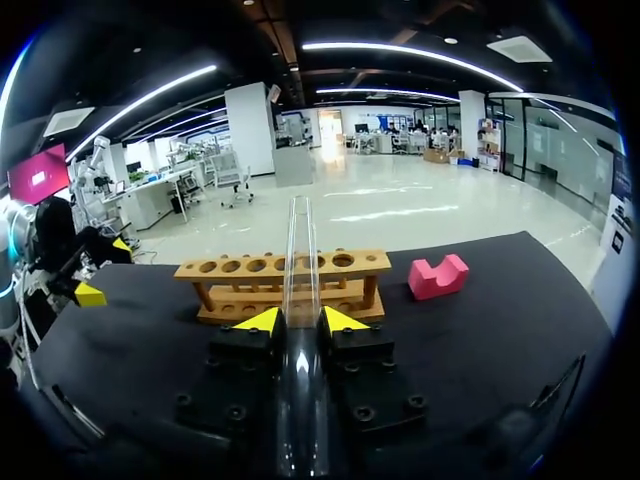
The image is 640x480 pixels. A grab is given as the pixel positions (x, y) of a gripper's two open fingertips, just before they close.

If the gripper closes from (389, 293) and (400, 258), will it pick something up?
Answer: No

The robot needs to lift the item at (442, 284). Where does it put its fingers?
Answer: [[407, 273], [445, 298]]

